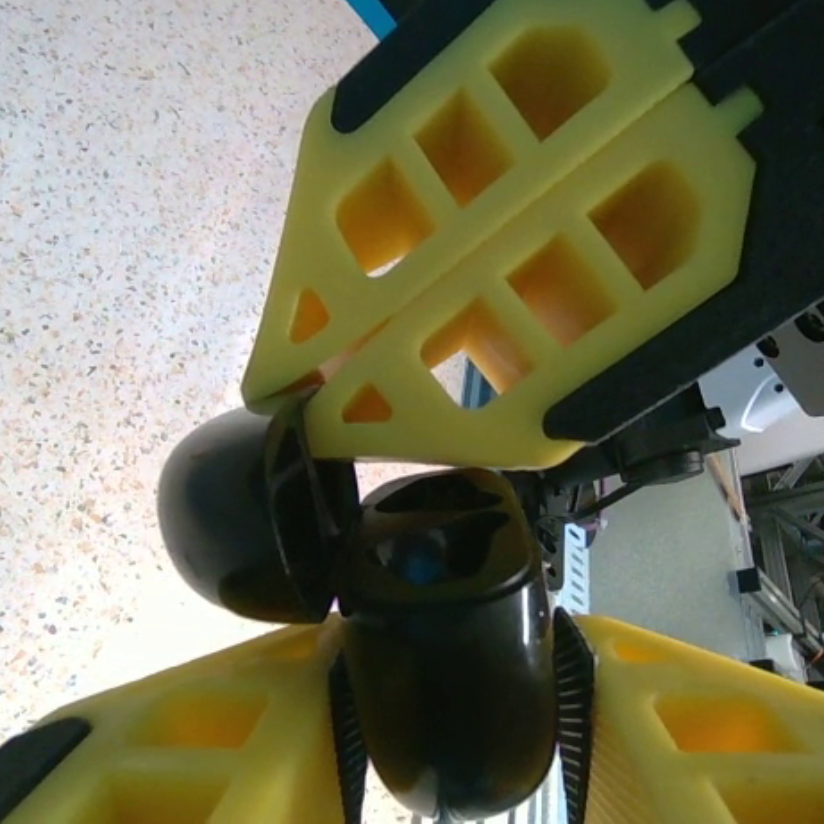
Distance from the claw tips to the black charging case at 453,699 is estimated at 21 millimeters.
